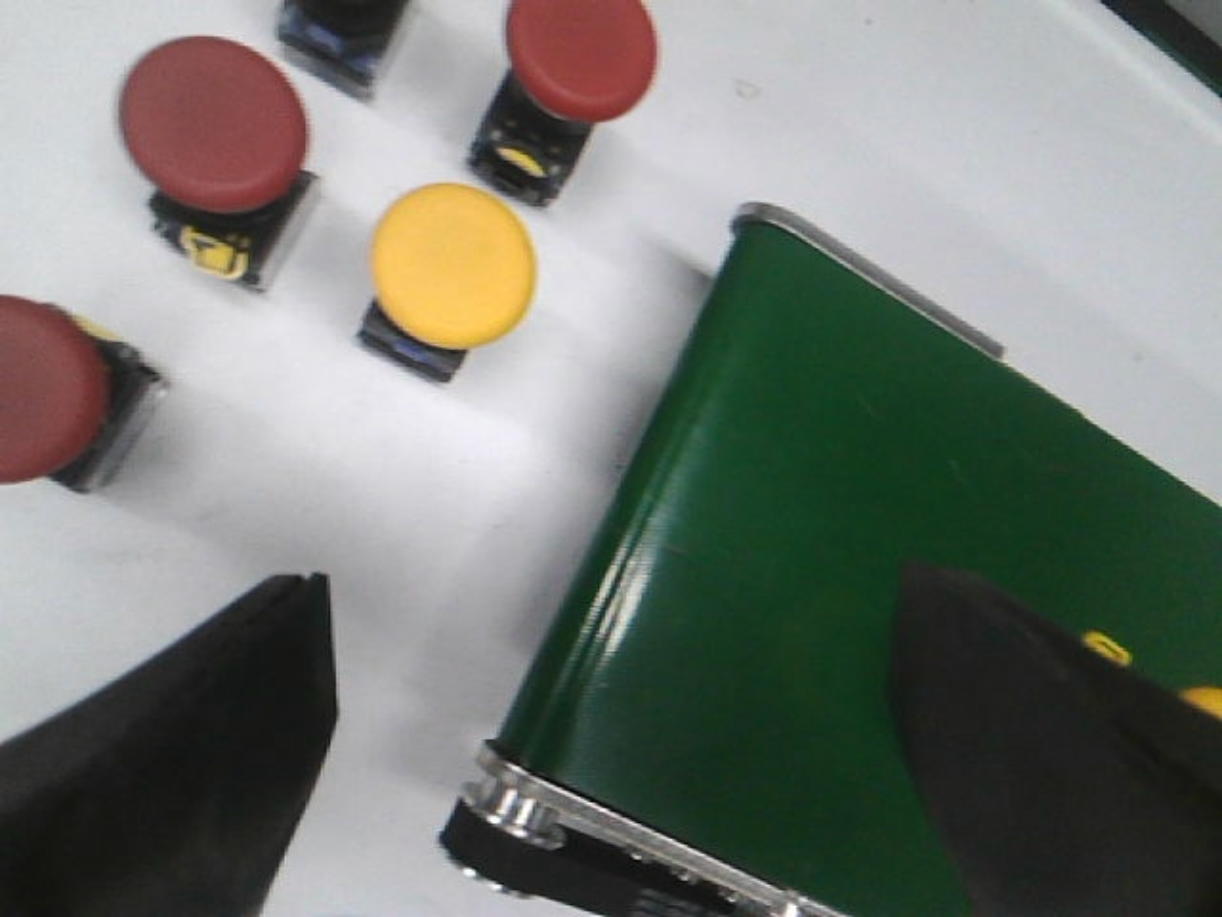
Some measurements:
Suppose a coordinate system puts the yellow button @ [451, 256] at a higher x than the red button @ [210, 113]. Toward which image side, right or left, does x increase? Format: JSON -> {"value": "right"}
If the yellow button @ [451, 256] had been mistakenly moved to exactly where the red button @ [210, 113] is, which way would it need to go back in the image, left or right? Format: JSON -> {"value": "right"}
